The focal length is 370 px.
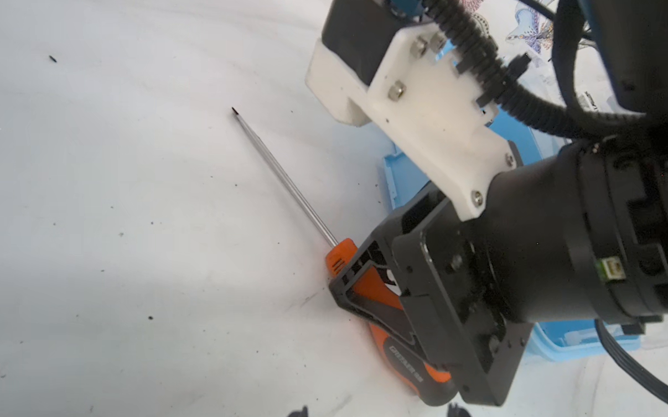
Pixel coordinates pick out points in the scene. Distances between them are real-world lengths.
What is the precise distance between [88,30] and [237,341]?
17.1 centimetres

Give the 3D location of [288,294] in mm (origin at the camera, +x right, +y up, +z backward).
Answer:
(-23, -43, -201)

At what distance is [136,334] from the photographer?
0.160 m

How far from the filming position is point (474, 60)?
123mm

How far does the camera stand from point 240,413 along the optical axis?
0.535 feet

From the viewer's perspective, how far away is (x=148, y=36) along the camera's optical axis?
0.234m

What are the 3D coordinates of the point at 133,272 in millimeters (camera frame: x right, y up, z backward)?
(-84, -26, -170)

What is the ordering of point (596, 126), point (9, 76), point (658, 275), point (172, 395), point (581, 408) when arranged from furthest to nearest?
point (581, 408) > point (9, 76) > point (172, 395) > point (596, 126) > point (658, 275)

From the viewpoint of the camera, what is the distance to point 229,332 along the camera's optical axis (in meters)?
0.177

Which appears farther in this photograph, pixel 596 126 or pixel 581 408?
pixel 581 408

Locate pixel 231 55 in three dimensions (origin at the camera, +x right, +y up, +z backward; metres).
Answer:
(-0.066, 0.095, -0.262)

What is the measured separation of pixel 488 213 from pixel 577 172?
0.100 ft

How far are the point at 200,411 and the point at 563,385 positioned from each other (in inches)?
11.27

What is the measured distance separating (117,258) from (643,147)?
196 mm

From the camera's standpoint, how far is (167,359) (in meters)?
0.160

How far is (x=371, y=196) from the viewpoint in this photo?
27.1cm

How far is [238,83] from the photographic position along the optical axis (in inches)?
9.99

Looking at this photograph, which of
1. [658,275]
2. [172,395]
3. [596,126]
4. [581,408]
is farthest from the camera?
[581,408]

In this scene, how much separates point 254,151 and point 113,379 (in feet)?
0.427

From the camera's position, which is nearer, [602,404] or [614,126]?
[614,126]

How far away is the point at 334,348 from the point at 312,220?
0.237 feet

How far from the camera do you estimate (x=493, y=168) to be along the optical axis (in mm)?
139

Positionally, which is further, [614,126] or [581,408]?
[581,408]
